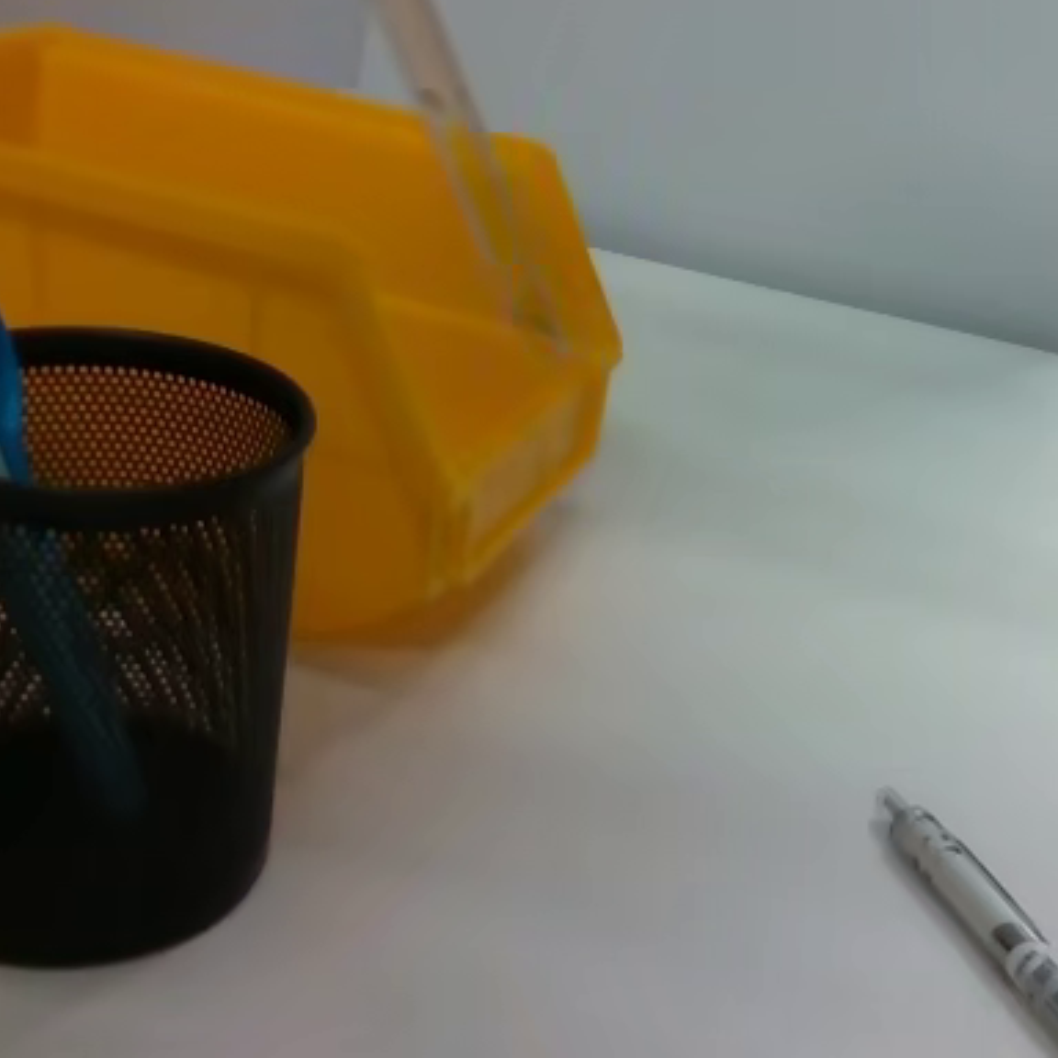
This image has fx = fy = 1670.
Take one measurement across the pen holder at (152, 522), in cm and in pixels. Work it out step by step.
Real size: about 13.0 cm
Edges: (88, 329), (88, 962)
Size in the image = 962 - 329 = 633 px
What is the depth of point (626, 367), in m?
0.70
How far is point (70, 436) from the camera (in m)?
0.37
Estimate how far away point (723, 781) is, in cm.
42.9
